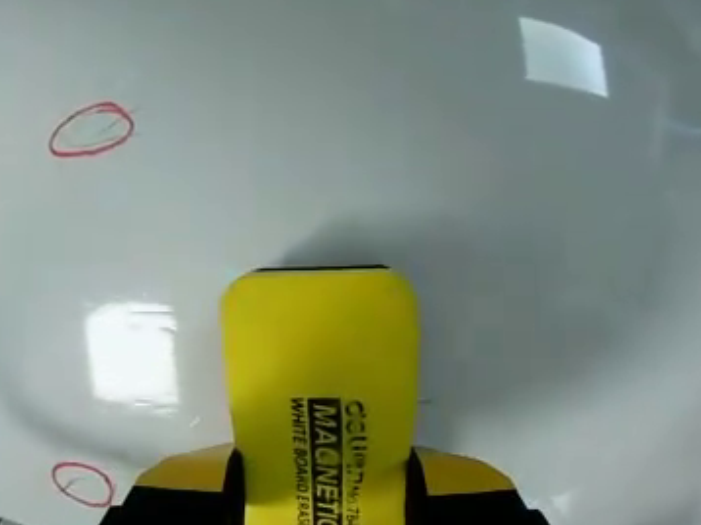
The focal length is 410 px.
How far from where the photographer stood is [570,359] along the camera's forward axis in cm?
14.0

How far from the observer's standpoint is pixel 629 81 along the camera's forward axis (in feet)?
0.438

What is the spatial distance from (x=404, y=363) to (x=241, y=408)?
1.57 inches

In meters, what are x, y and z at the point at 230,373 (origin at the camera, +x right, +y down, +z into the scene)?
(-0.028, 0.026, 0.092)

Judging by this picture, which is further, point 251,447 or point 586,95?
point 586,95

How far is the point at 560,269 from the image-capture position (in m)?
0.138

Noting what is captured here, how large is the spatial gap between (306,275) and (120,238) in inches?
3.34

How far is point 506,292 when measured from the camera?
0.452 feet

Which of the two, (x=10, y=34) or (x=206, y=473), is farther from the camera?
(x=10, y=34)

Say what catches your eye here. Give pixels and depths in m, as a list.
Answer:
- eraser (322, 402): 0.091 m

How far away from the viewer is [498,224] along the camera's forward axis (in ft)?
0.446

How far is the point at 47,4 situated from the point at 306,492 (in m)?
0.221

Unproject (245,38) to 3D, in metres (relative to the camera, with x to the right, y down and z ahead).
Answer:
(-0.036, -0.081, 0.129)

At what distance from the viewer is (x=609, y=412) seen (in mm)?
143

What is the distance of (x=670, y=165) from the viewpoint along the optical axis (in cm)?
13.7

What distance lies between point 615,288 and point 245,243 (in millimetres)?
141

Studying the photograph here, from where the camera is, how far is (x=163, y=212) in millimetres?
132
